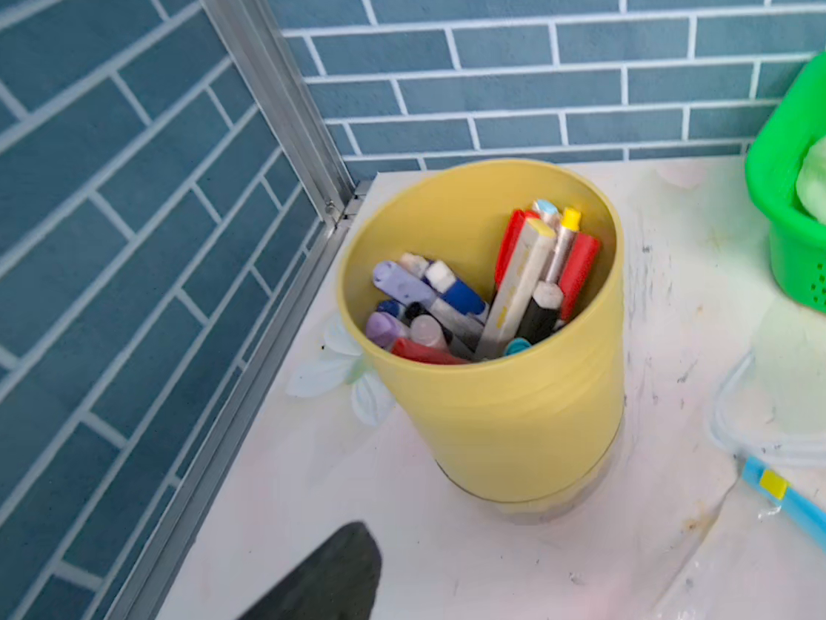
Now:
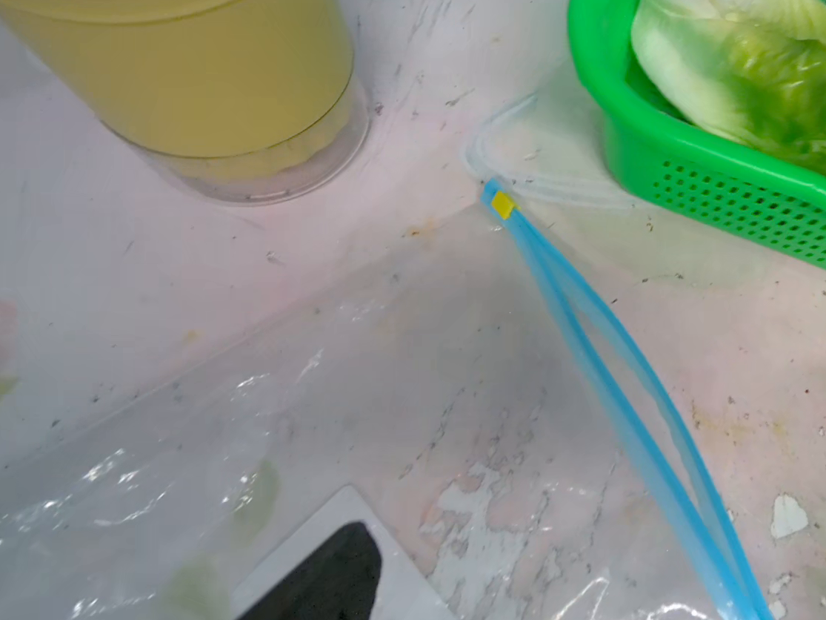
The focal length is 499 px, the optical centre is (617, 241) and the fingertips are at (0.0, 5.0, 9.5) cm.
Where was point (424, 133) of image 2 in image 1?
[668, 415]
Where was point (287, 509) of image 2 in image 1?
out of view
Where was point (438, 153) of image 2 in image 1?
[686, 434]
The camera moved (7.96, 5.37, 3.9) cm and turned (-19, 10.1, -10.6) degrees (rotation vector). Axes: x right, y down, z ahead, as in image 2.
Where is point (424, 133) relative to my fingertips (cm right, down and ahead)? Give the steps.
In image 1: (668, 415)
Lens distortion: small
Without the rotation = (668, 415) rotated by (19, -10.1, 10.6) degrees = (563, 242)
Shift in x = 563 − 424 = 139 px
Pixels from centre = 563 − 617 = -54 px
Depth = (focal length × move right − pixels from centre × move ahead) / shift = (499 × 7.96 − (-54) × 3.9) / 139 = (3972.04 − (-210.6)) / 139 = 4182.64 / 139 = 30.1 cm
Right of the camera ≈ -11.7 cm
Down from the camera ≈ -6.1 cm
Offset = (right, down, depth) − fingertips = (-11.7, -6.1, 30.1) − (0.0, 5.0, 9.5) = (-11.7, -11.1, 20.6) cm
Is that point where the fingertips would close? no
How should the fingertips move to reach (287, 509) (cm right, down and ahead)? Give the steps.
In image 1: out of view, so can't triangulate
Estimated depth ≈ 20.7 cm
Right of the camera ≈ -13.7 cm
Down from the camera ≈ 10.4 cm
Offset = (right, down, depth) − fingertips = (-13.7, 10.4, 20.7) − (0.0, 5.0, 9.5) = (-13.7, 5.4, 11.2) cm
Is that point where the fingertips would close? no
